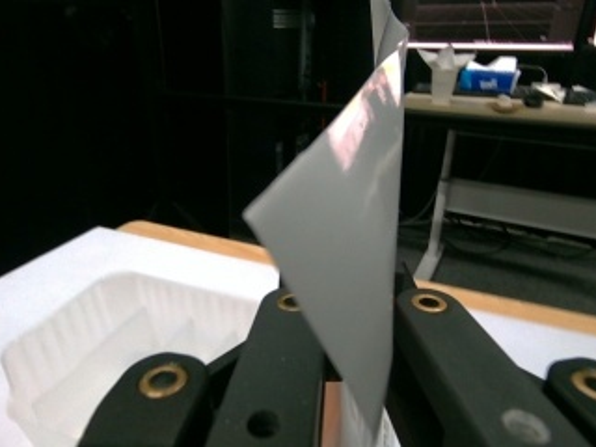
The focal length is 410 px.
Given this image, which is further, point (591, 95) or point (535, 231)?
point (535, 231)

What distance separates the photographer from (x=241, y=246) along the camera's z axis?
647 mm

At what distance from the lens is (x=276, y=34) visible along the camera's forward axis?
163.1 cm

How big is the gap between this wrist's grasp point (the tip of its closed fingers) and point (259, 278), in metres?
0.445

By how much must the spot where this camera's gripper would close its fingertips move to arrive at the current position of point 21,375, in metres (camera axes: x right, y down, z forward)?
(-0.227, 0.113, 0.206)

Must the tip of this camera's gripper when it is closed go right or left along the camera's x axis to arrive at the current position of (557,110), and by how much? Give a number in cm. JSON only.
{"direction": "right", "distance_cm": 69.7}

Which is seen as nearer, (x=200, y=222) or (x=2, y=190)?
(x=2, y=190)

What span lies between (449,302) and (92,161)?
1.542 metres

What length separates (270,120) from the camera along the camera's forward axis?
5.319 ft

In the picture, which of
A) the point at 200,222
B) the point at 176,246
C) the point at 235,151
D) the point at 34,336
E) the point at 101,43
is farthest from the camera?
the point at 200,222

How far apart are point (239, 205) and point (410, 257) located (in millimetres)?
821

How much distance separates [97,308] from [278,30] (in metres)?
1.558

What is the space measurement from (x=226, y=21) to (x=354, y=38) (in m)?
0.612

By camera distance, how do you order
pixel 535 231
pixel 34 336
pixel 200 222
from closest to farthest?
pixel 34 336 < pixel 200 222 < pixel 535 231

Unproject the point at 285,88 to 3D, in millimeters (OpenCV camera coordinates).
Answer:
(-55, -630, 1888)

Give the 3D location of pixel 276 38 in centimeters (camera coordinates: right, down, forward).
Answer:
(-8.9, -77.6, 169.1)

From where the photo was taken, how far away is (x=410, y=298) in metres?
0.076

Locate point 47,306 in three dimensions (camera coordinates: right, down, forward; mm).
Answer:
(-309, 103, 501)

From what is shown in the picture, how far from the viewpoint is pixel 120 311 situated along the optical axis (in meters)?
0.400

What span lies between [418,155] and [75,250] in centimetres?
169.9

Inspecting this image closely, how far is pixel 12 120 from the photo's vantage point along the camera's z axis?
3.762ft

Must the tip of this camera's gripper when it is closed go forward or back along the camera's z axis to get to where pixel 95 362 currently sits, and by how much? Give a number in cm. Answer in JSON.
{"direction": "forward", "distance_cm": 23.3}

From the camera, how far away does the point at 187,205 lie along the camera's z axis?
175.6 cm

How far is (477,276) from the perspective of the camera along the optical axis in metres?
1.750

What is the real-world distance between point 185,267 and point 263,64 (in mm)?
1185

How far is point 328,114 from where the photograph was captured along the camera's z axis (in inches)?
46.19
